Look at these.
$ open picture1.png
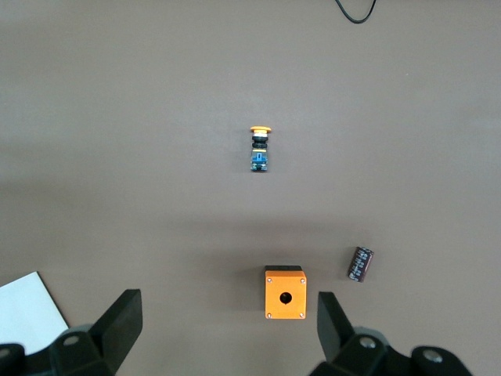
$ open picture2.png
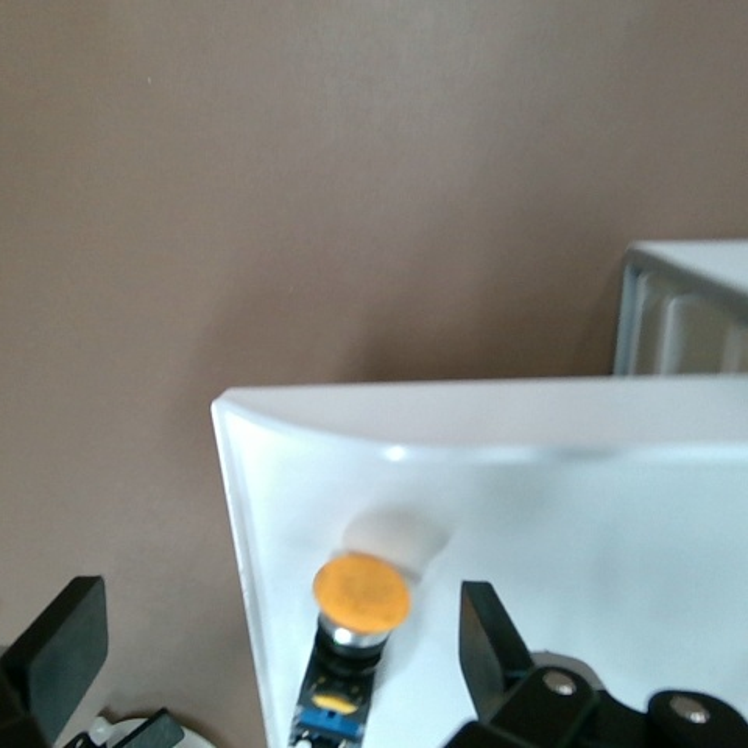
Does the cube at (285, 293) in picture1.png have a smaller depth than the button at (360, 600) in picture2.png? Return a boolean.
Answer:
False
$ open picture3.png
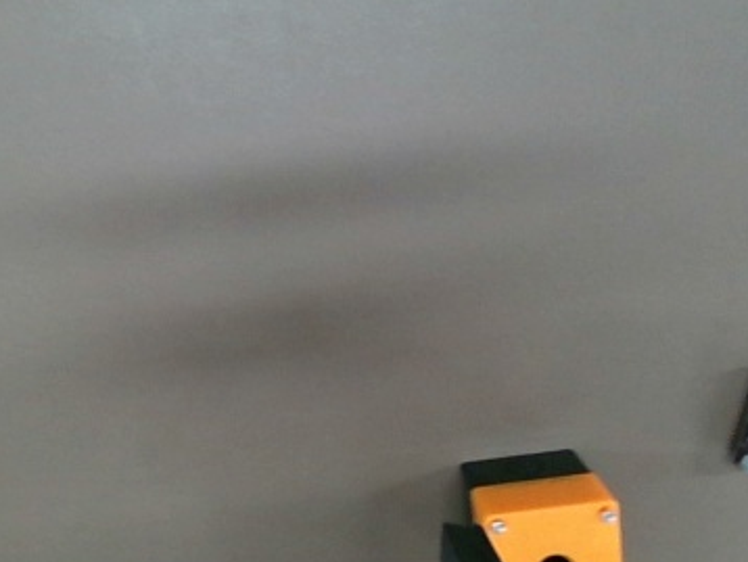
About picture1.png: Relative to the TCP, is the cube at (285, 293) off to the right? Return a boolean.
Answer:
True
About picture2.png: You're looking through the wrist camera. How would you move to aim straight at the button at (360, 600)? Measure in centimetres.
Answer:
2.4 centimetres to the right, 3.7 centimetres down.
